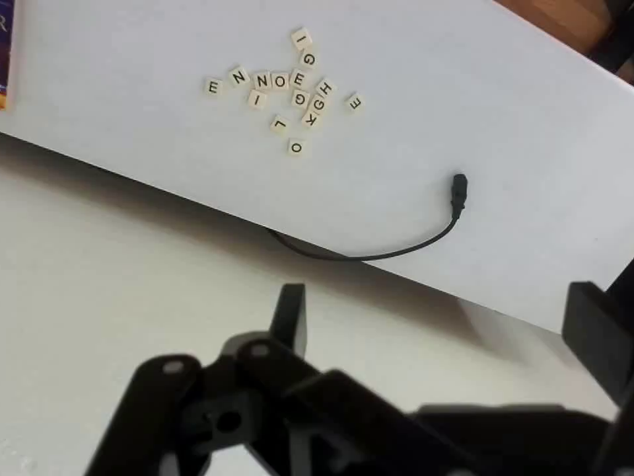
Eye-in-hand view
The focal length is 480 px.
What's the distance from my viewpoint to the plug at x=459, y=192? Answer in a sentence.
The plug at x=459, y=192 has a depth from the camera of 624 mm.
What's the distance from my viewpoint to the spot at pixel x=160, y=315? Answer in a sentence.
The spot at pixel x=160, y=315 has a depth from the camera of 524 mm.
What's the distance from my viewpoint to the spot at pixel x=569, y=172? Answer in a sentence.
The spot at pixel x=569, y=172 has a depth from the camera of 633 mm.
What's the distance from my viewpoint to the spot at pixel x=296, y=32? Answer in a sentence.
The spot at pixel x=296, y=32 has a depth from the camera of 535 mm.
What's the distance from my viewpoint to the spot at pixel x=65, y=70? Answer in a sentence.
The spot at pixel x=65, y=70 has a depth from the camera of 544 mm.
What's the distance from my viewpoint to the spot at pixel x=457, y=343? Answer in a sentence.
The spot at pixel x=457, y=343 has a depth from the camera of 715 mm.
